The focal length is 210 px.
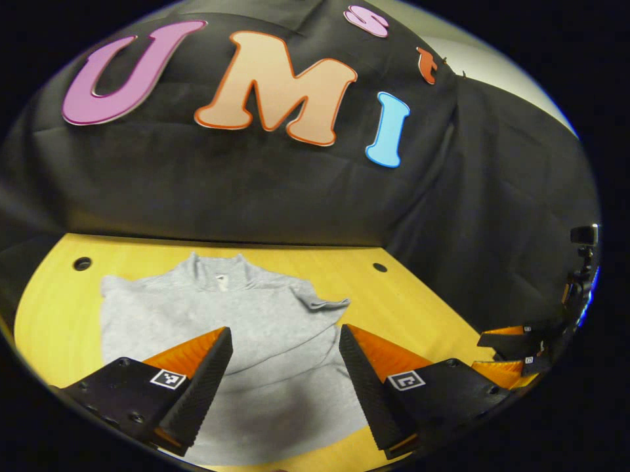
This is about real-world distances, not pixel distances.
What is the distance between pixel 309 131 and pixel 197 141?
0.24 m

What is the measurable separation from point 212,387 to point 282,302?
31.1 centimetres

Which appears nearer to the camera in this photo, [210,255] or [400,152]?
[210,255]

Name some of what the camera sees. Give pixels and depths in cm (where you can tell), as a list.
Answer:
- yellow bench [60,315]
- grey garment [237,327]: 29.5 cm

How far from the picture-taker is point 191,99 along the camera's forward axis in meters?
0.27

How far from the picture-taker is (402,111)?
1.560 feet

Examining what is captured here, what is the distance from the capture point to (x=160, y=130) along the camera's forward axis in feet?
0.90

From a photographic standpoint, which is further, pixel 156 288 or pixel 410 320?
pixel 410 320

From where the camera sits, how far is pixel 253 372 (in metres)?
0.23

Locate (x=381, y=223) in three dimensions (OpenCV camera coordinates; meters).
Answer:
(0.220, -0.046, 0.667)

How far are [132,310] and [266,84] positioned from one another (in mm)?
538

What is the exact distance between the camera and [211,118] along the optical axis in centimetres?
31.3

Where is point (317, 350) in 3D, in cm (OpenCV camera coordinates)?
(0.9, 21.3, 29.9)

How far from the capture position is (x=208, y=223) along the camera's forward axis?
43.7 centimetres

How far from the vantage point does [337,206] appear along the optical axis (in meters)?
0.56

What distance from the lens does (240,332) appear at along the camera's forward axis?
288 mm

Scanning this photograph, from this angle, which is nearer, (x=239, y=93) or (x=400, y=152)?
(x=239, y=93)

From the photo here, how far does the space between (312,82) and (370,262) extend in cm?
59.9
